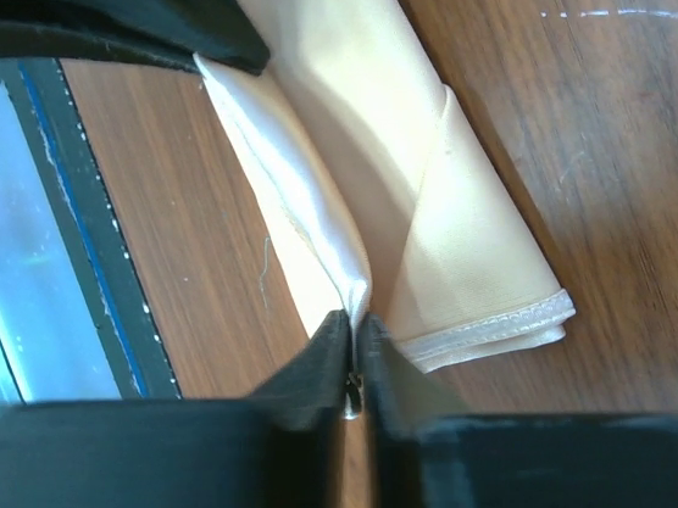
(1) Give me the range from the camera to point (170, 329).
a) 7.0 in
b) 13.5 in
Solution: b
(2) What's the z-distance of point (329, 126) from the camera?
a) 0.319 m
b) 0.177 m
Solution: b
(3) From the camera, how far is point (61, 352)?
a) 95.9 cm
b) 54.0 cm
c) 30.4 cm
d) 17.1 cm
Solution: b
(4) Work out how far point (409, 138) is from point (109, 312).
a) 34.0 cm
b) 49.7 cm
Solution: a
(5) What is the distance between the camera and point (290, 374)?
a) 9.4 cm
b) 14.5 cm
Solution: a
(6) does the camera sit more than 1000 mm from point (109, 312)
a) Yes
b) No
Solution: b
